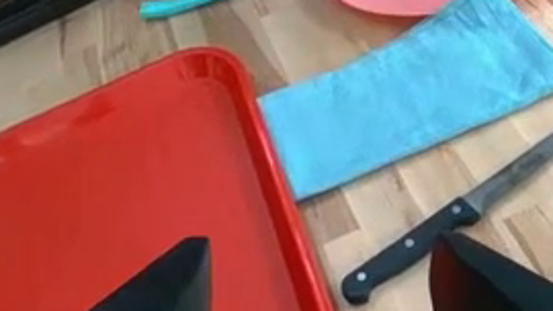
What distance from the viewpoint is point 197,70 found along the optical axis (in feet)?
2.07

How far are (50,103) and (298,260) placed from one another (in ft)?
1.20

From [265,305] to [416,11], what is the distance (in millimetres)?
291

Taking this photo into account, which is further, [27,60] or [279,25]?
[27,60]

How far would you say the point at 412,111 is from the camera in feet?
1.72

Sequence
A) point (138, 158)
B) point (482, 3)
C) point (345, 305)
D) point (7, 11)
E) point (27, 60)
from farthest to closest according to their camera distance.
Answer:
point (7, 11), point (27, 60), point (138, 158), point (482, 3), point (345, 305)

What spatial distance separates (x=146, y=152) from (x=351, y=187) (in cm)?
19.7

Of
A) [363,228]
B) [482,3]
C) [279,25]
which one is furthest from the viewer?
[279,25]

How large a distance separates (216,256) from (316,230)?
0.258 feet

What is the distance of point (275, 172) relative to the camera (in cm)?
50.8

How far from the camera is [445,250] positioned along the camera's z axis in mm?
100

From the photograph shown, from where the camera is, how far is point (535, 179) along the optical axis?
0.46m

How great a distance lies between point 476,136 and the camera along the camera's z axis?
0.50 m

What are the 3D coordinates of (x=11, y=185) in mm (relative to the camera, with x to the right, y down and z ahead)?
(-253, 28, 625)

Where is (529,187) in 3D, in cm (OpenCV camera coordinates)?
(17.2, 2.1, 45.7)

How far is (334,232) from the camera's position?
1.590 ft

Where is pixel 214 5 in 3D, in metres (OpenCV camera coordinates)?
(-0.067, -0.161, 0.707)

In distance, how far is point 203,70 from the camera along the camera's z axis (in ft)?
2.06

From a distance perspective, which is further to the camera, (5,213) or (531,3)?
(5,213)

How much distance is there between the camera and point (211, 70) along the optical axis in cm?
62.5

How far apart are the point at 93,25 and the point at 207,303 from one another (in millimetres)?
712

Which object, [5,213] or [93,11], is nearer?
[5,213]

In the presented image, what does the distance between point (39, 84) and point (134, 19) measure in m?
0.13
